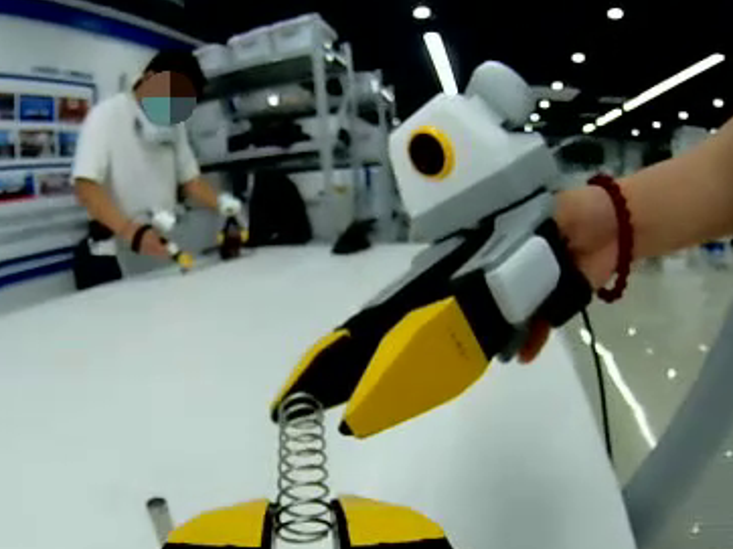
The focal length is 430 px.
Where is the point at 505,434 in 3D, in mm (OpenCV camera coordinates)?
(123, 133, 339)

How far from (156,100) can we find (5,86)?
126.3 cm

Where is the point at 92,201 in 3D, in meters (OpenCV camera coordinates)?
(-0.859, -0.247, 1.151)

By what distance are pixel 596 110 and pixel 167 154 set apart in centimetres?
618.9

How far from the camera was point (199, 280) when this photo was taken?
1106mm

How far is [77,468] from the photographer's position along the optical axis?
0.886 feet

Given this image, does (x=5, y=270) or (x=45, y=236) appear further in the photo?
(x=45, y=236)

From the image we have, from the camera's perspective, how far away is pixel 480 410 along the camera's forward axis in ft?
1.26

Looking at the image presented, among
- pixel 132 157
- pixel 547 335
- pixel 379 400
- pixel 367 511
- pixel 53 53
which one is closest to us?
pixel 367 511

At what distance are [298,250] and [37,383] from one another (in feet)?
4.17

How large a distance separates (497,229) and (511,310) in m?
0.05

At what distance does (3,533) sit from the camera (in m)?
0.17

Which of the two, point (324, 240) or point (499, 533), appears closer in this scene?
point (499, 533)

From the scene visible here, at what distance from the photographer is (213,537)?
75mm

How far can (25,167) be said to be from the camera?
173.4cm

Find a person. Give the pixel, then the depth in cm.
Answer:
(150,165), 135.1 cm

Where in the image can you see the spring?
(302, 462)

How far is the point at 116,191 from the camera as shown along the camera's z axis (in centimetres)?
125.6

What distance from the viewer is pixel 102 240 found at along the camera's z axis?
4.384 feet
